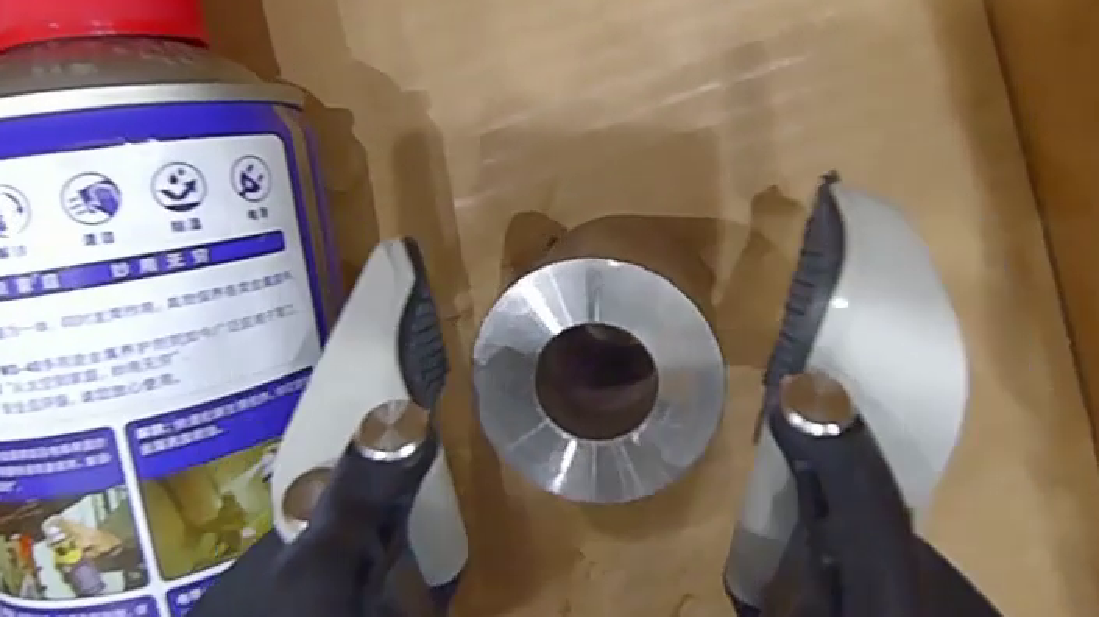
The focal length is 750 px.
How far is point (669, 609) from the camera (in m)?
0.166
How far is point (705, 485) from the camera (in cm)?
16.1
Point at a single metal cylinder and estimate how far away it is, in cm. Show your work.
Location: (600, 447)
Edges: (473, 380), (727, 380)
Size in the image = 727 - 473 = 254 px
True size: about 3.7 cm
Depth = focal length * true size / size in the image = 750 * 3.7 / 254 = 10.9 cm
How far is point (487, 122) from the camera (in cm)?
15.3
